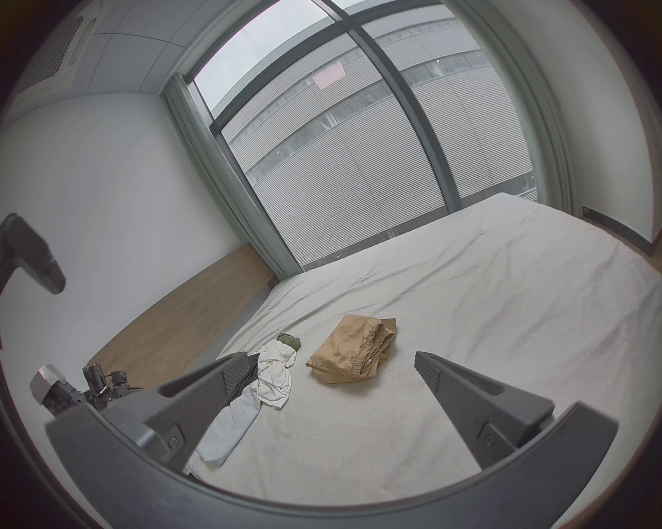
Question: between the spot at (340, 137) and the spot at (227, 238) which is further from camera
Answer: The spot at (227, 238).

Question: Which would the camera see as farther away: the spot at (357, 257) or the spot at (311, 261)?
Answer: The spot at (311, 261).

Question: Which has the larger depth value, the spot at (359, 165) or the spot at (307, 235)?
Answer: The spot at (307, 235).

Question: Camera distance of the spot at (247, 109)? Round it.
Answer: 1.1 meters.

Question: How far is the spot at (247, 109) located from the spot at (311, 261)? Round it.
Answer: 1.5 meters.

